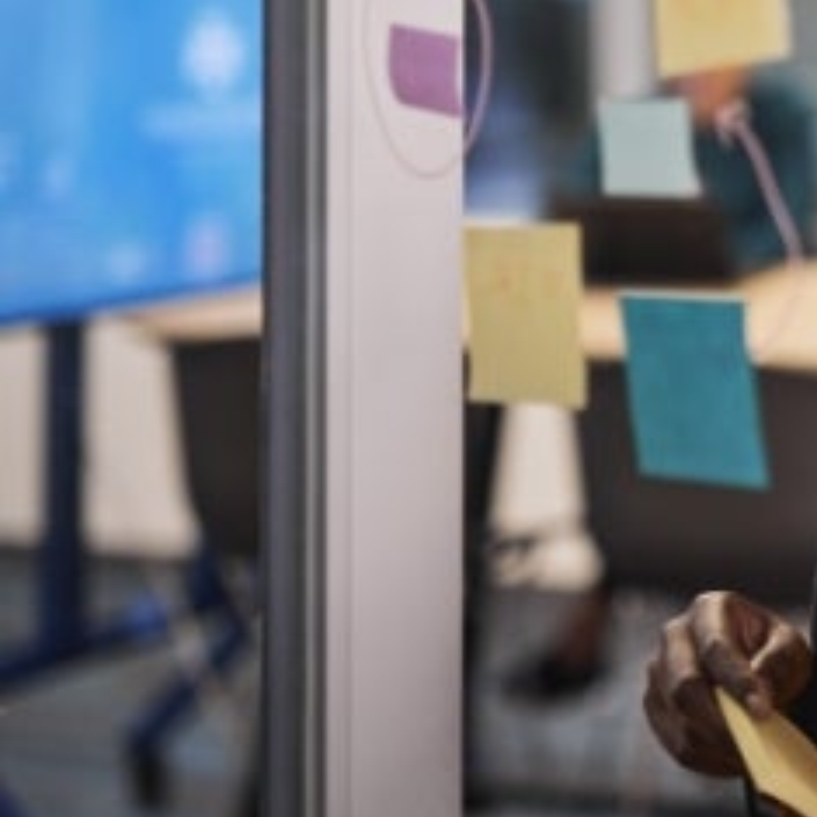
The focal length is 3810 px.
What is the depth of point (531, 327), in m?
2.24
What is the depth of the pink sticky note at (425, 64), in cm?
220.3
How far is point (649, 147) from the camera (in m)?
2.34
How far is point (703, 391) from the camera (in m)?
2.31
